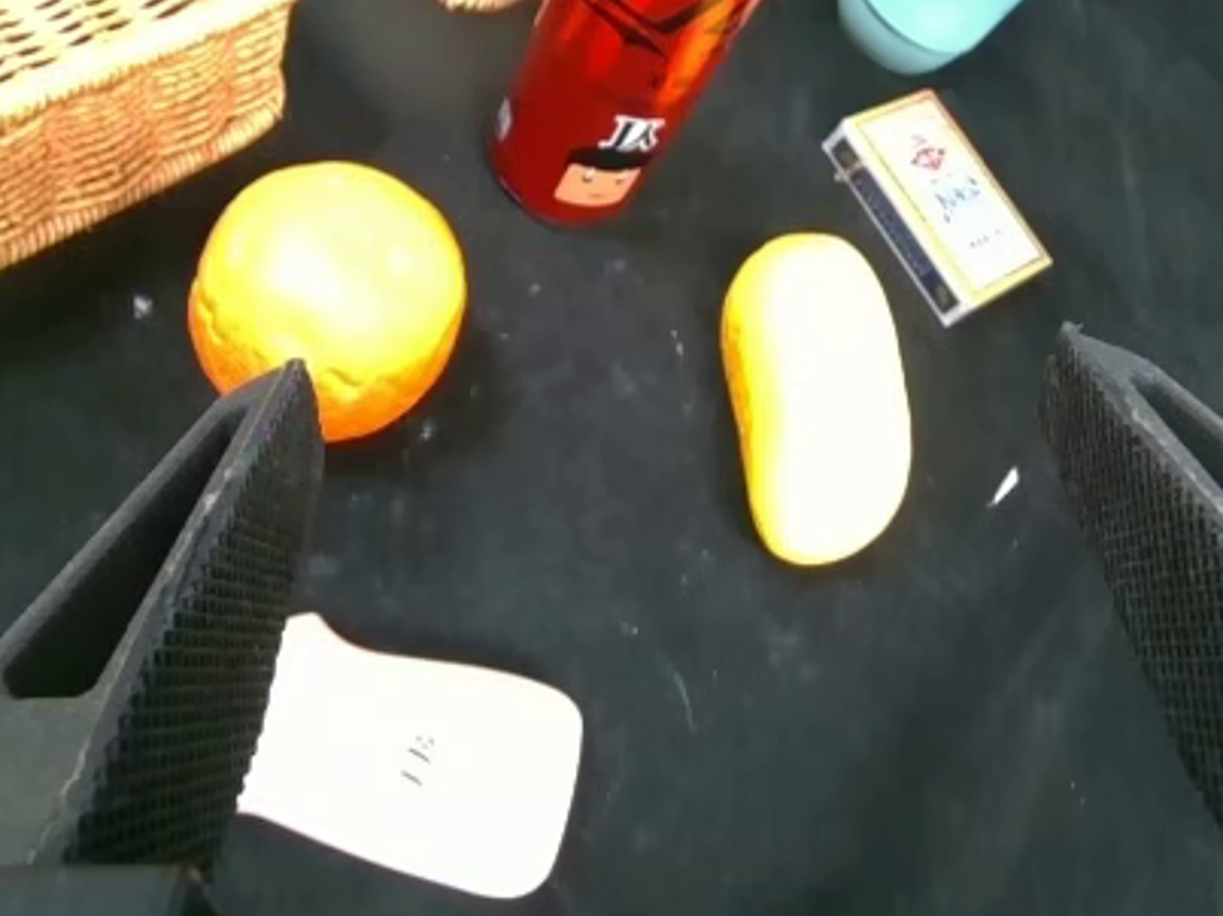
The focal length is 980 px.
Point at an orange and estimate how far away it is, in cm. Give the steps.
Pixel: (332, 262)
Endpoints: (212, 238), (450, 351)
Size in pixels = sqrt((450 - 212)^2 + (351 - 238)^2) = 263 px
True size ≈ 6.6 cm
Distance = focal length * true size / size in pixels = 980 * 6.6 / 263 = 24.6 cm
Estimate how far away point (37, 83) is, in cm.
23.0
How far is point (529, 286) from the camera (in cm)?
34.4
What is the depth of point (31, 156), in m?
0.249
